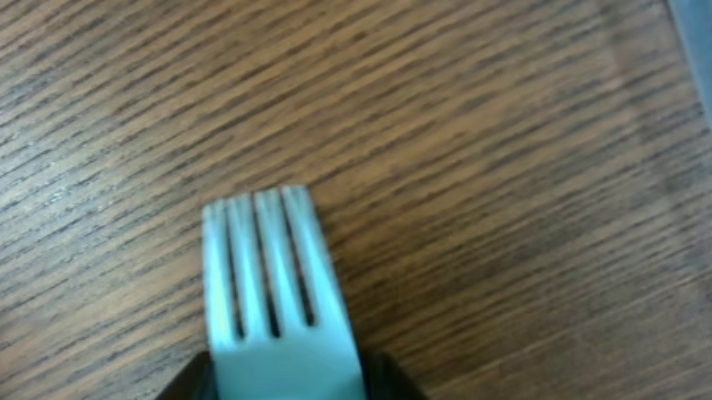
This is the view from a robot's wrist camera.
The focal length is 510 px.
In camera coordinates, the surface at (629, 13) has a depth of 3.5 in.
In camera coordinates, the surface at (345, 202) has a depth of 3.6 in.
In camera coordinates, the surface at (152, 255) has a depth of 3.5 in.
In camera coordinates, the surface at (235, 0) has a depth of 3.2 in.
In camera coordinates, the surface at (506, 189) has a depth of 3.7 in.
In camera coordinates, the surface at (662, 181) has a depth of 3.8 in.
